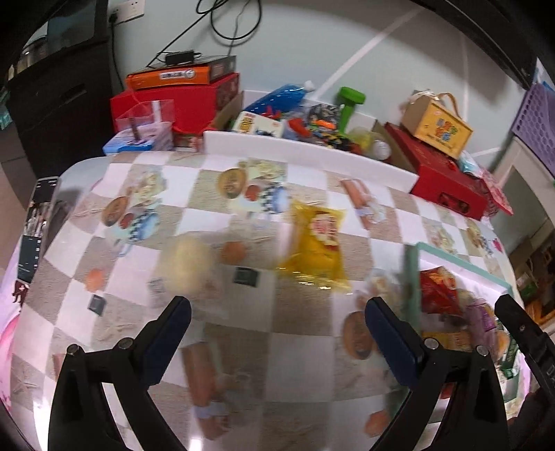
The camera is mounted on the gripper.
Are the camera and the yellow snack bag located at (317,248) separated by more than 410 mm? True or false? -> false
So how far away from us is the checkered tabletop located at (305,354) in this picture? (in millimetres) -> About 177 mm.
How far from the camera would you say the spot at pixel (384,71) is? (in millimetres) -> Approximately 404 mm.
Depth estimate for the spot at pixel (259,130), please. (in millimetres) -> The camera is 406 mm from the spot at pixel (259,130).
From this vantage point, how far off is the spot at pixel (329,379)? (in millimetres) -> About 163 mm from the camera.
